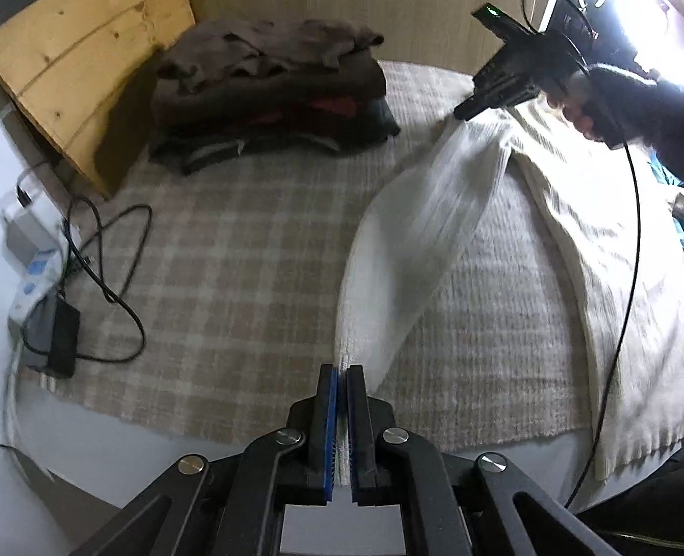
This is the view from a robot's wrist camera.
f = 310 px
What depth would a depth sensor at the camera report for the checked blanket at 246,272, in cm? 25.5cm
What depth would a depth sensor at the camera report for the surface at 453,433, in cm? 20.4cm
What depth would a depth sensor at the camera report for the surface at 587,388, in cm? 21.4cm
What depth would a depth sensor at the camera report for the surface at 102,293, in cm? 24.0cm
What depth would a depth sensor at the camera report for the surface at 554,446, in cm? 19.5cm
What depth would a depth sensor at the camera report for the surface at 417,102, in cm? 38.5cm
